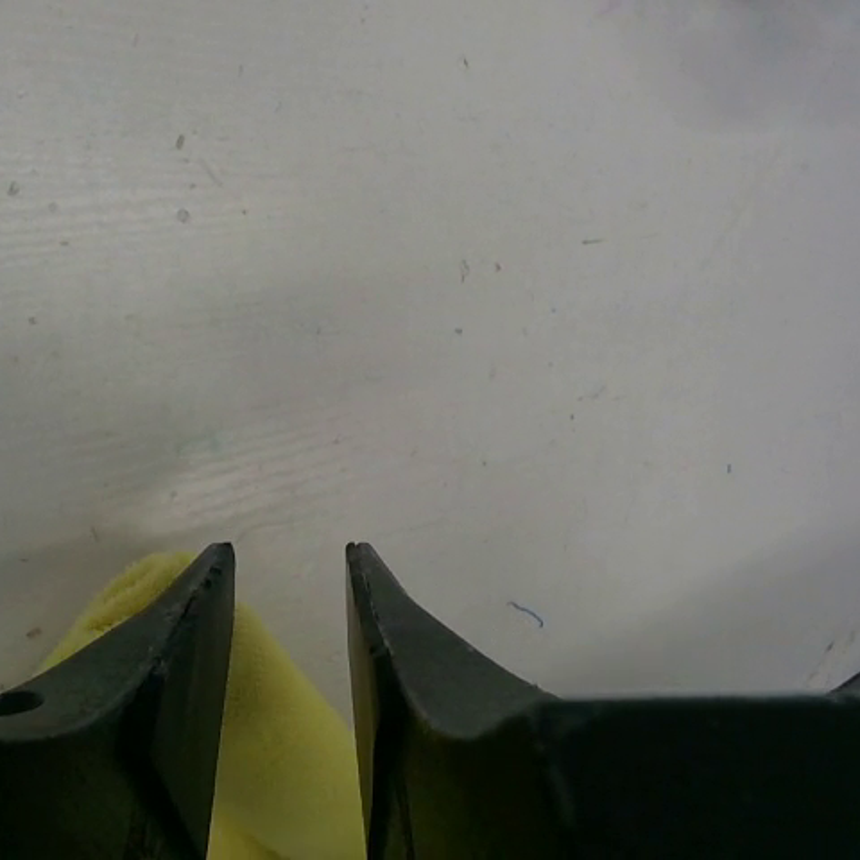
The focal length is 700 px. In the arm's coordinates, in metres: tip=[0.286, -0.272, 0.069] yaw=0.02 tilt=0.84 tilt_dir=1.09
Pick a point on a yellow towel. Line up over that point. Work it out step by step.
Yellow towel: at (289, 771)
Going straight down, the gripper lands at: (201, 496)
Error right in the picture ≈ 0.013 m
Error up in the picture ≈ -0.069 m
Picture right, in the arm's axes = (cos(yaw), sin(yaw)) = (cos(0.02), sin(0.02)) = (1.000, 0.020)
Picture up, in the arm's axes = (-sin(yaw), cos(yaw)) = (-0.020, 1.000)
Move = error right × picture right + error up × picture up = 0.013 × (1.000, 0.020) + (-0.069) × (-0.020, 1.000) = (0.014, -0.069) m
Target = tip + move = (0.286, -0.272) + (0.014, -0.069) = (0.300, -0.341) m
Length of the move = √(0.014² + (-0.069)²) = 0.070 m
Lined up to begin with (within 0.02 m)? 0.070 ≥ 0.02, so no
